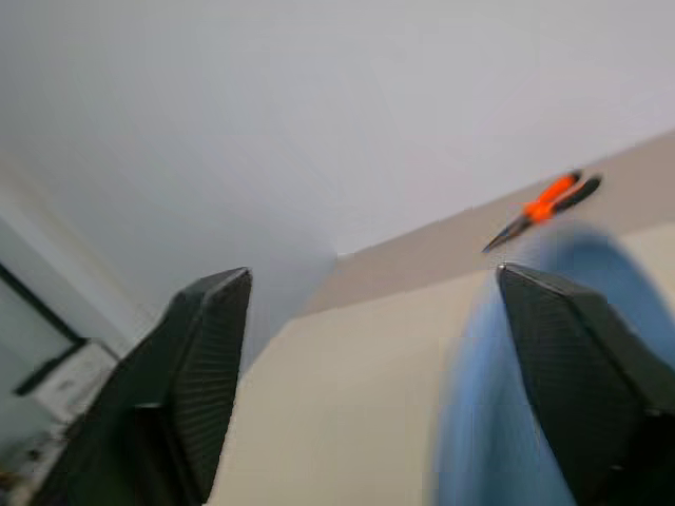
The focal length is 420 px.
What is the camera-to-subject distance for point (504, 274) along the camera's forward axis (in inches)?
3.98

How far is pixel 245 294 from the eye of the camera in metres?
0.095

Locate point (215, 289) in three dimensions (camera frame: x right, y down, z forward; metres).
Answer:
(-0.022, 0.007, 0.079)

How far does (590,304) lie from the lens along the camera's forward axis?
7.2 cm

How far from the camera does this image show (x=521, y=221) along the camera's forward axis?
21.40 inches

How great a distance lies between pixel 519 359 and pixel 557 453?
0.021 m

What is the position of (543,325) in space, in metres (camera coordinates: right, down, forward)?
(0.041, 0.014, 0.080)

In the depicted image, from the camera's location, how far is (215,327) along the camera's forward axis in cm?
7.4

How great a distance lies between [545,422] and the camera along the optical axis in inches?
3.11

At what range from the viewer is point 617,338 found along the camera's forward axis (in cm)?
6.5

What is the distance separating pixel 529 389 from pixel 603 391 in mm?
24

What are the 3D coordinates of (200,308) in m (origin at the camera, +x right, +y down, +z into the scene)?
(-0.023, 0.010, 0.071)

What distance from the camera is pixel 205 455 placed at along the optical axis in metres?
0.067

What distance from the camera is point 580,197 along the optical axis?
50.3 centimetres
